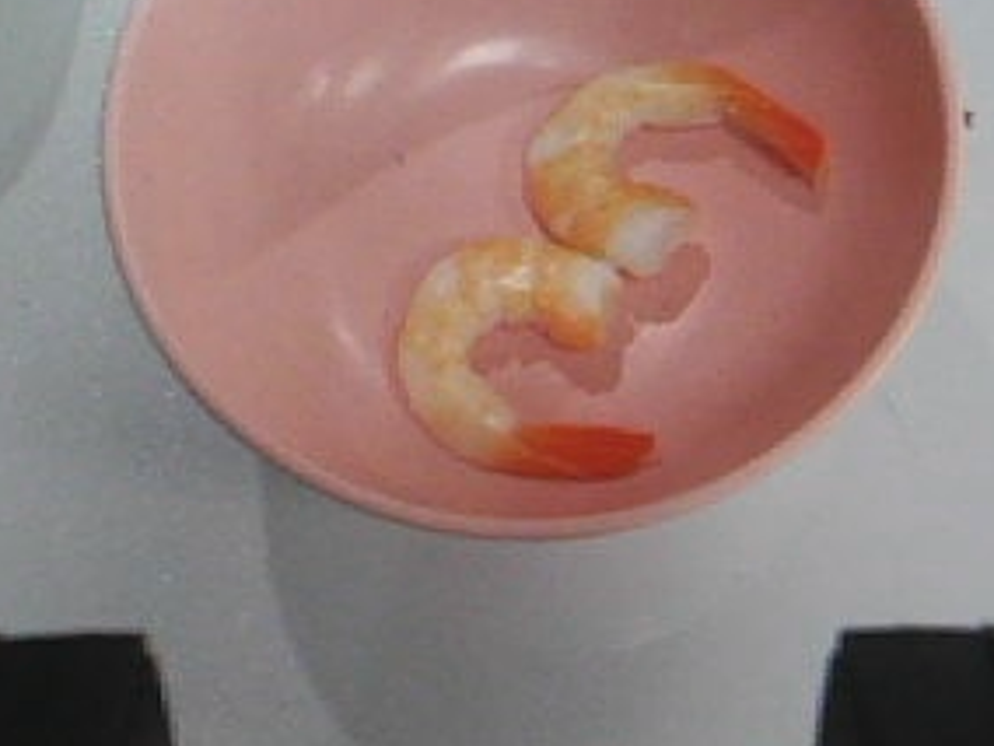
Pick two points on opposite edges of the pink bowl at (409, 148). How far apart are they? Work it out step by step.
True span ~ 13.4 cm
Edges: (106, 148), (957, 148)
Span in pixels = 957 - 106 = 851 px
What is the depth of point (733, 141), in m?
0.322
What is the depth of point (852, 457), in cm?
31.6
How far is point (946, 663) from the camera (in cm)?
10.5
